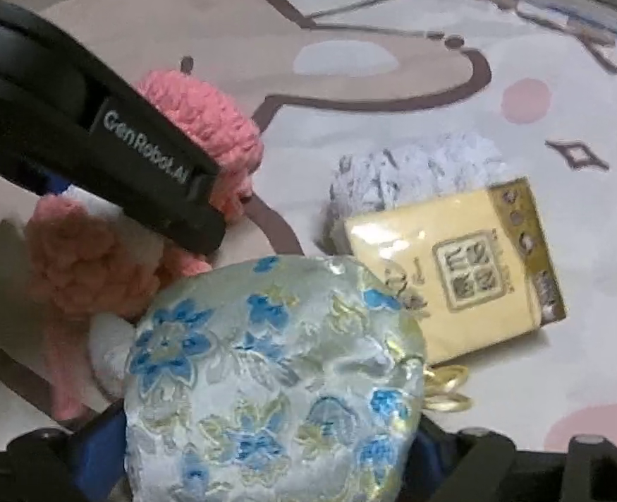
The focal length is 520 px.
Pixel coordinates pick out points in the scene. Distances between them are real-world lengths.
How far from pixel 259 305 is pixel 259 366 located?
0.015 meters

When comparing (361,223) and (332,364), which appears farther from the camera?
(361,223)

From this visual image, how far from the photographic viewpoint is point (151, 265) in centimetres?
17.7

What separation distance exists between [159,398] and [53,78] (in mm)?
71

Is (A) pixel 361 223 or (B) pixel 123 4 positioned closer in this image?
(A) pixel 361 223

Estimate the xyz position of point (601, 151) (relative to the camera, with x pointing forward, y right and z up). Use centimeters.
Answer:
(25.9, 16.5, 5.7)

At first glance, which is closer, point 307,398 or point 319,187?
point 307,398

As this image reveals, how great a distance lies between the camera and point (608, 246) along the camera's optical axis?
21.7 cm

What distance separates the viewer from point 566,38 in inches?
12.83

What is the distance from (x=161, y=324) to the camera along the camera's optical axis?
0.121 meters

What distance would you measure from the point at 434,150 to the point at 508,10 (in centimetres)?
22.2

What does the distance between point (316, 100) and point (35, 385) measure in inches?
8.37

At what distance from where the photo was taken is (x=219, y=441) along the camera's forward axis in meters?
0.102

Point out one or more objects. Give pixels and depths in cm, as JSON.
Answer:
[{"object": "blue-flowered brocade pouch", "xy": [269, 395], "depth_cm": 10.5}]

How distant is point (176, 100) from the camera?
18.8cm

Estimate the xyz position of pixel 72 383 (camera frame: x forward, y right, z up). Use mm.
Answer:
(181, -89, -50)

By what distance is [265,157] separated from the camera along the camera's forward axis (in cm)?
26.7

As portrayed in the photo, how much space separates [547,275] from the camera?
0.582 feet
